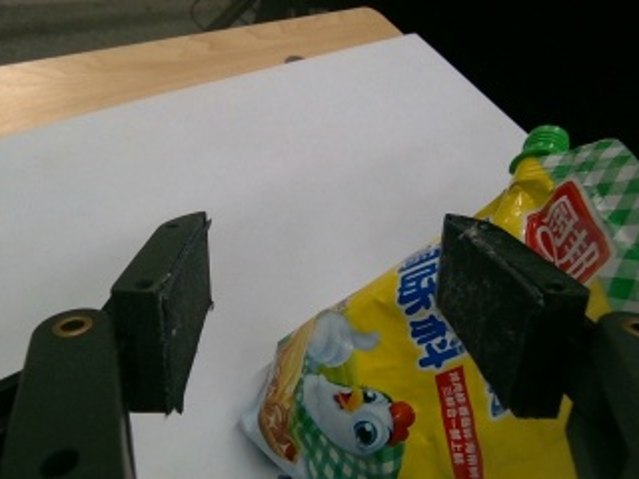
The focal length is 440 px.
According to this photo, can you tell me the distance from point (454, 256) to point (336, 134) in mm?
338

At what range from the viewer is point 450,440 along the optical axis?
154mm

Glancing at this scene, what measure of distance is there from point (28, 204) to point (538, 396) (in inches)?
11.05

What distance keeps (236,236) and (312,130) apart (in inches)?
6.02

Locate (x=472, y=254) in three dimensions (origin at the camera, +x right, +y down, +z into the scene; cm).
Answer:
(3.2, 0.3, 9.4)

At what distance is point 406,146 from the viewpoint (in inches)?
18.18

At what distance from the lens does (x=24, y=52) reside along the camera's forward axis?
3.795 feet

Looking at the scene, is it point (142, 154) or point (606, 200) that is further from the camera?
point (142, 154)

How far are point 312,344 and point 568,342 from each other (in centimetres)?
14.3

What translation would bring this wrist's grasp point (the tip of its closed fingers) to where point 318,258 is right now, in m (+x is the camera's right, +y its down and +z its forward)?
(-0.001, 0.012, 0.217)

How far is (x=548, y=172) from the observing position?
17.1 cm

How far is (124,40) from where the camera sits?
4.458ft

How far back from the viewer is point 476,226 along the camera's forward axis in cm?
10.1

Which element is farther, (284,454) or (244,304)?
(244,304)

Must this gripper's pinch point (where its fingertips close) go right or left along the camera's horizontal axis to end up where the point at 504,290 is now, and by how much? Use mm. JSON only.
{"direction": "right", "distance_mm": 34}

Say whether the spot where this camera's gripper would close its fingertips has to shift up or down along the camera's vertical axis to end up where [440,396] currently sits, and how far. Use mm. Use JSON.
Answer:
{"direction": "down", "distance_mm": 56}

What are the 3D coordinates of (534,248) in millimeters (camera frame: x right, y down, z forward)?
(75, 3, 160)

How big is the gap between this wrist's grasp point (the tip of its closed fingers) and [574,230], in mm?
89

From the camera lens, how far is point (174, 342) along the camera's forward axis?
7.8cm

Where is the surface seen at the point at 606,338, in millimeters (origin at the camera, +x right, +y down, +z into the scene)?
(43, 15, 70)

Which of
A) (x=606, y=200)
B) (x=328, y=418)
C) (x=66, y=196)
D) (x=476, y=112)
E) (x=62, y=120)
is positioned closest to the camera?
(x=606, y=200)

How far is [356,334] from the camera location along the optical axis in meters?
0.193

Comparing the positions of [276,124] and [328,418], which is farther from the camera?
[276,124]

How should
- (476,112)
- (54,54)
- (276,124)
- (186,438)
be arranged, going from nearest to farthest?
(186,438) → (276,124) → (476,112) → (54,54)

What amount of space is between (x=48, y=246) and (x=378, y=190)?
27.1 cm

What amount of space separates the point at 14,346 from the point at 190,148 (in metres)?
0.186

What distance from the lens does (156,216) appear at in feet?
0.938
